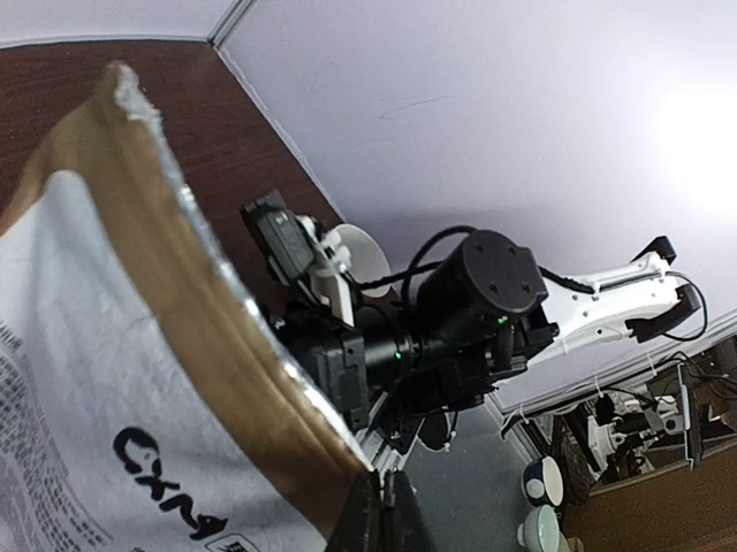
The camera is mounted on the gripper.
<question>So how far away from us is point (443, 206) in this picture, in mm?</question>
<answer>Around 661 mm</answer>
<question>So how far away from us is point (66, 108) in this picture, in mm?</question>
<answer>Around 337 mm</answer>
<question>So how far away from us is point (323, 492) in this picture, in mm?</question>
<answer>Around 94 mm</answer>
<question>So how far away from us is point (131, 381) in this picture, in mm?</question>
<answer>Around 98 mm</answer>
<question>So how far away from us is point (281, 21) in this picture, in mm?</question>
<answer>Around 615 mm</answer>
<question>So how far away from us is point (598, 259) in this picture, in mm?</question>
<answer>Around 591 mm</answer>
